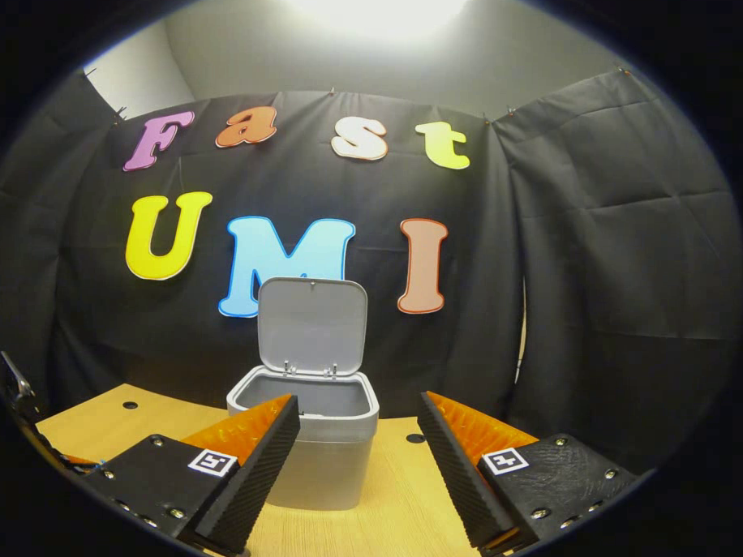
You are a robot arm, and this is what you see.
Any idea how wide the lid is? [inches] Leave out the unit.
7.9
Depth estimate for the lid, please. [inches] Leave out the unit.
18.1
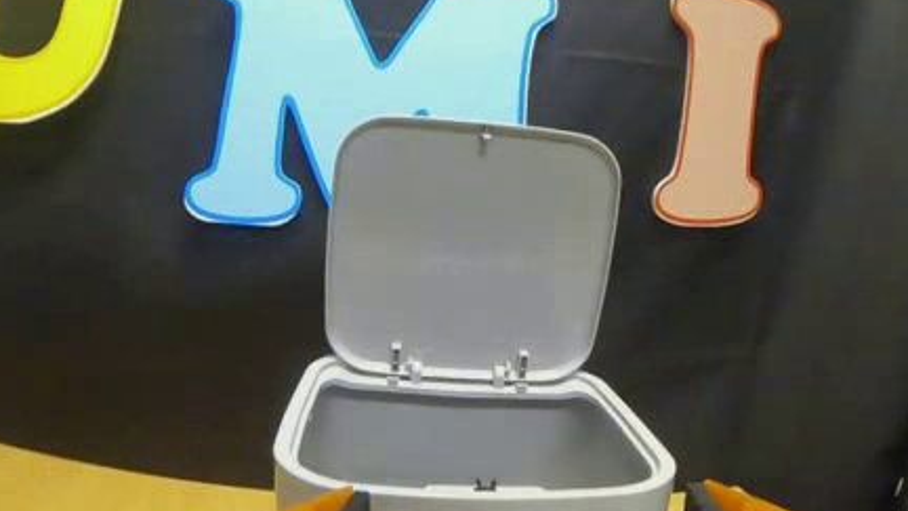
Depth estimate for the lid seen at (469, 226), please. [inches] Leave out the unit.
18.2
